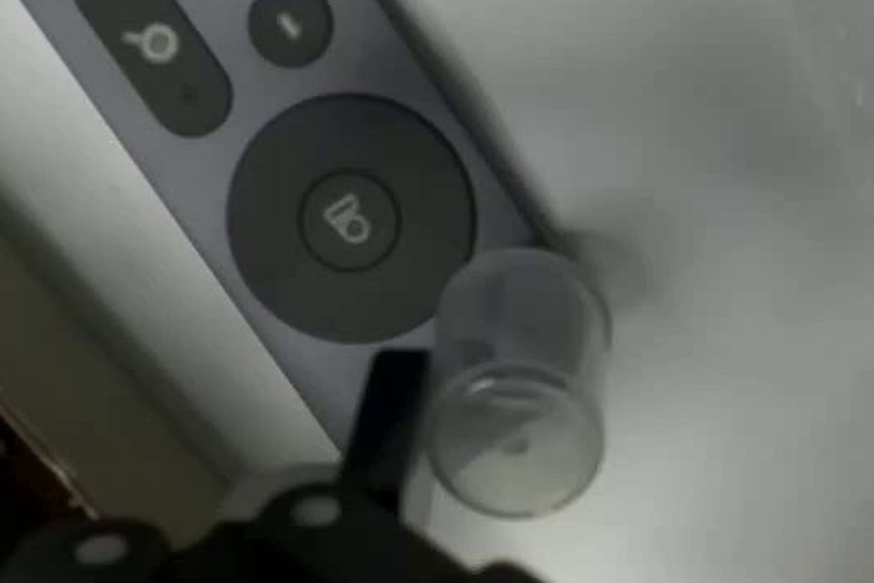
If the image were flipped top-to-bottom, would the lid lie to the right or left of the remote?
right
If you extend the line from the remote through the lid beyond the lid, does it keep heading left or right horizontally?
right
